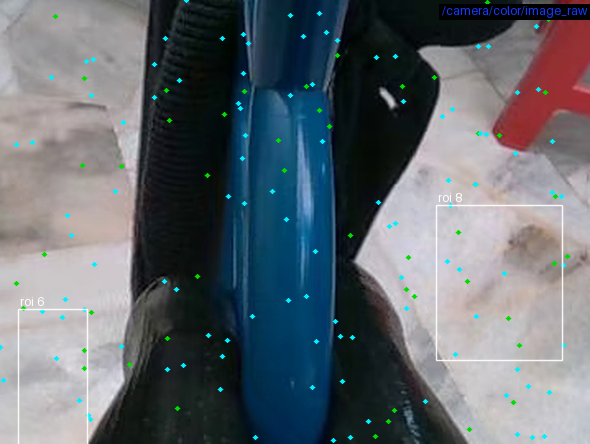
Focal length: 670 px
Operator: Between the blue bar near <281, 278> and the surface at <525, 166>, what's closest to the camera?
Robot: The blue bar near <281, 278>
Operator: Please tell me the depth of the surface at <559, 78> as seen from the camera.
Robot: 1055 mm
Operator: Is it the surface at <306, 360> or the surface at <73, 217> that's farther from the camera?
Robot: The surface at <73, 217>
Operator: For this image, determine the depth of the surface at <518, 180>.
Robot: 1109 mm
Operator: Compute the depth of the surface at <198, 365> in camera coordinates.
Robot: 64 mm
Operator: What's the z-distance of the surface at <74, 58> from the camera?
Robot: 1184 mm
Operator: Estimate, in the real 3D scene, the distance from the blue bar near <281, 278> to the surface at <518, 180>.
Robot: 1105 mm
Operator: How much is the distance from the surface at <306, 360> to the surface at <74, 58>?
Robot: 1232 mm
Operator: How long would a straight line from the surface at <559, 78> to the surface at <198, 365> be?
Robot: 1091 mm
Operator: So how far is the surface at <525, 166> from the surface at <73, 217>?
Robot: 723 mm
